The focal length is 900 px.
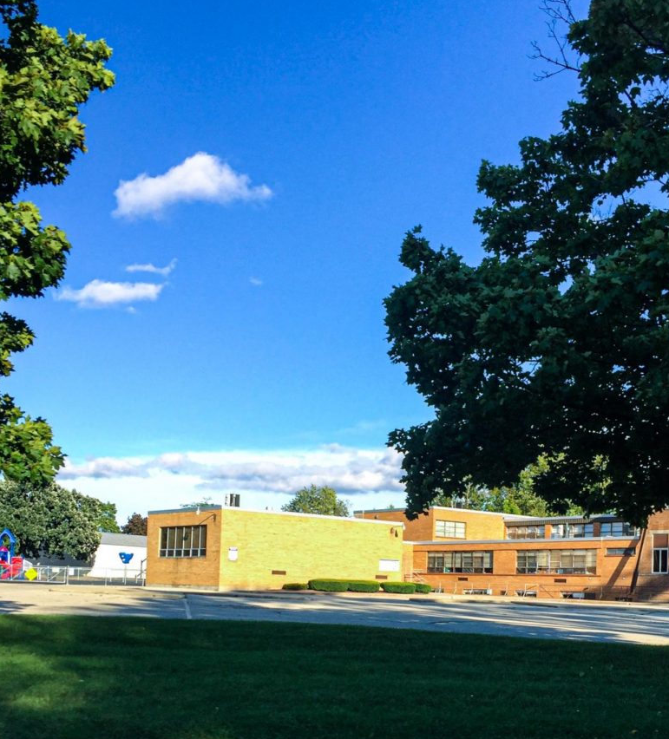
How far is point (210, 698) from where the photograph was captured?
31.2 feet

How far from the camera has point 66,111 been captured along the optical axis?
16432mm

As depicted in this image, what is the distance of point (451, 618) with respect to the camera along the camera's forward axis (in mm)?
28710

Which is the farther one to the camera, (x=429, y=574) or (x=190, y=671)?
(x=429, y=574)

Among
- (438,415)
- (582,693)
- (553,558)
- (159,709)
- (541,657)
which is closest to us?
(159,709)

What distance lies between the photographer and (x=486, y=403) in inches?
647

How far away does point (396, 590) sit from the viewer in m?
58.1

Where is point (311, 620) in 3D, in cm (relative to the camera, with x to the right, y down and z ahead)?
(-64, 714, 2565)

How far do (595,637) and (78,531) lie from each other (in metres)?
62.9

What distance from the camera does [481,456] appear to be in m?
18.8

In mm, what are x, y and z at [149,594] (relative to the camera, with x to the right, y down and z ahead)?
(-8377, 10209, 40966)

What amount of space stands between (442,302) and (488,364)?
1771 mm

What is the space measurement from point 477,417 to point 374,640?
4785 millimetres

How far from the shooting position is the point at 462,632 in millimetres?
20956

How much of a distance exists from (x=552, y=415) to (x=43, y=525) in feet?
225

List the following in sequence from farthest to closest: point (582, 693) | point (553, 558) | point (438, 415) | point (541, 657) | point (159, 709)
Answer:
point (553, 558)
point (438, 415)
point (541, 657)
point (582, 693)
point (159, 709)

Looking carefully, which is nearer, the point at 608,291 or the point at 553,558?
the point at 608,291

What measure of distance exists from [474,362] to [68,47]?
32.0 ft

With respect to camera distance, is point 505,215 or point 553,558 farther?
point 553,558

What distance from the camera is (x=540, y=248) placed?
18.7m

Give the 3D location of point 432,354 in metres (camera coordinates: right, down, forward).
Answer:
(2.00, -0.31, 18.45)

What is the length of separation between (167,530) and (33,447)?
44.6 metres

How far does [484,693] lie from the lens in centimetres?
1079
